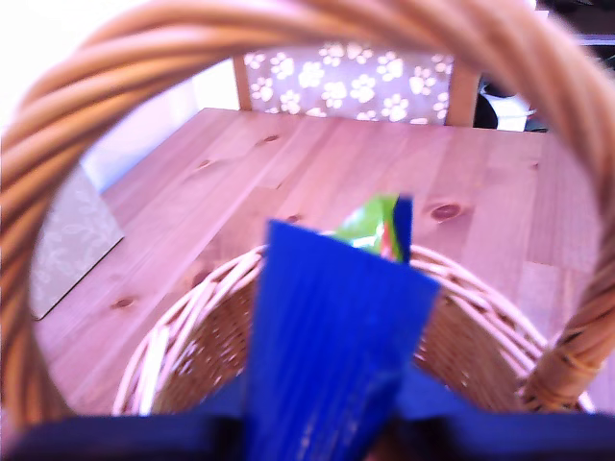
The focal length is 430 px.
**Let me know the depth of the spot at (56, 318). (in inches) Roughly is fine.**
15 in

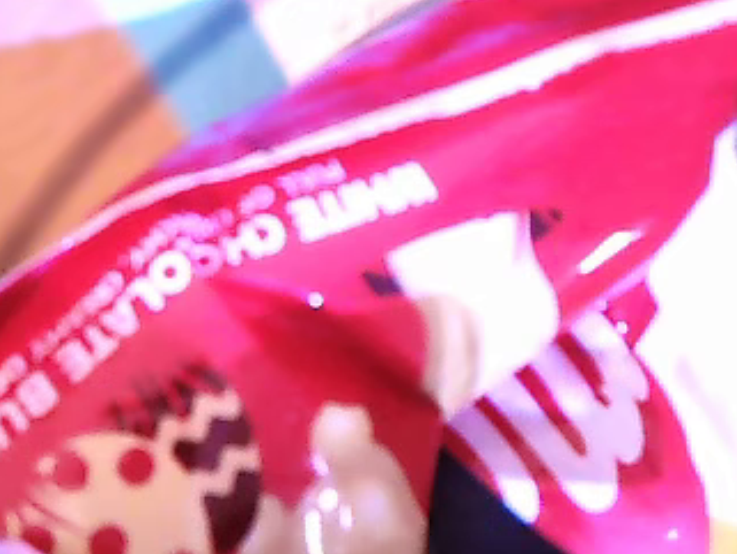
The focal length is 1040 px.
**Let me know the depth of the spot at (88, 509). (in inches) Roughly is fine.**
3 in

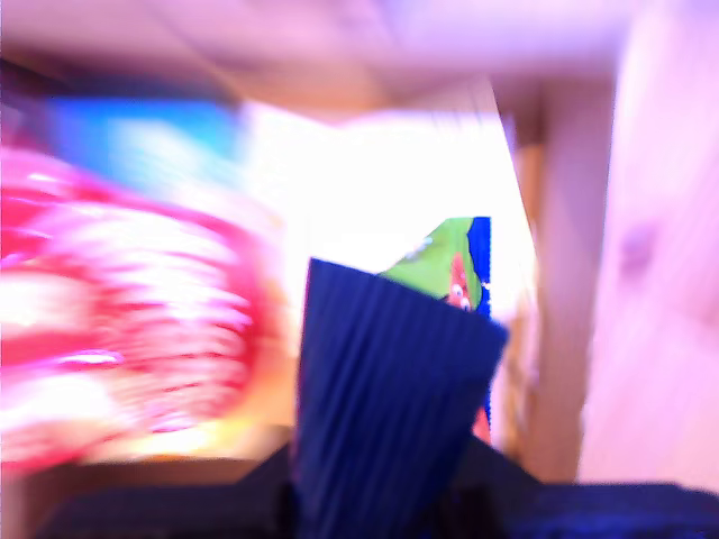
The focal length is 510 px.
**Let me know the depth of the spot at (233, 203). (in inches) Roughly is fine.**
8 in

